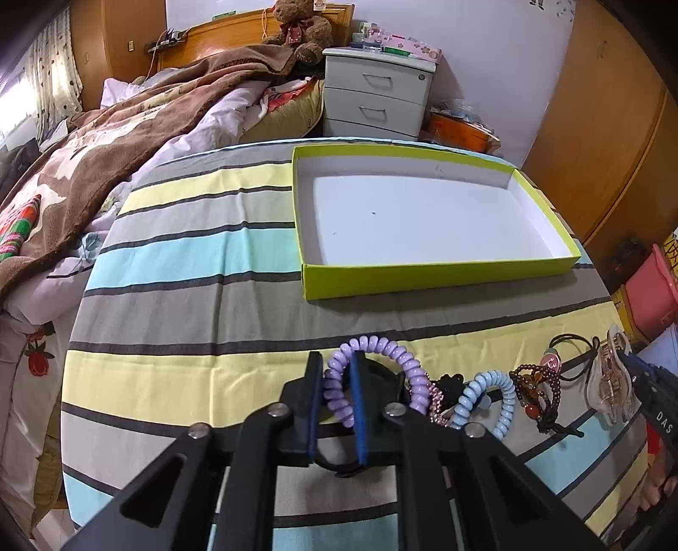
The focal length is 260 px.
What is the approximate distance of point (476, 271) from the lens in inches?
6.50

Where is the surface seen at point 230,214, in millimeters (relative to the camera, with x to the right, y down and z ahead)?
(-92, -68, 209)

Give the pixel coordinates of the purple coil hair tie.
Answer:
[419,390]

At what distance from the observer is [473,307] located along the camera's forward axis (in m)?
0.175

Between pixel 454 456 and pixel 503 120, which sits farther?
pixel 503 120

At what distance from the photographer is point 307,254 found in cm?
18.5

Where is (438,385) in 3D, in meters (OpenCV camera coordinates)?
(0.058, 0.053, 0.131)

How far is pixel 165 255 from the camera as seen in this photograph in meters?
0.182

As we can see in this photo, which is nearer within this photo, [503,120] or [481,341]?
[481,341]

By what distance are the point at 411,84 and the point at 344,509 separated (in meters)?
1.047

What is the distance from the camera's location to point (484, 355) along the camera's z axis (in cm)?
15.5

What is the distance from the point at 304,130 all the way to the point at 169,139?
0.546 metres

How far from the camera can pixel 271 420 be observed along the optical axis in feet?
0.235

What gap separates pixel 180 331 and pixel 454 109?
139.8cm

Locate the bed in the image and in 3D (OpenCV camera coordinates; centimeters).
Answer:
(190, 263), at (-11.2, -2.2, 17.9)

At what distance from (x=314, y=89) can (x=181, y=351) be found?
3.415ft

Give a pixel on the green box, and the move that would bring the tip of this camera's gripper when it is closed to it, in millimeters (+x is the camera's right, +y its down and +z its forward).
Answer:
(436,276), offset (67, -45, 32)

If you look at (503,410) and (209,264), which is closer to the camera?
(503,410)

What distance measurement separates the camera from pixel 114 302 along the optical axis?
0.155 m

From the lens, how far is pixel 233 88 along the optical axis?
0.538 m
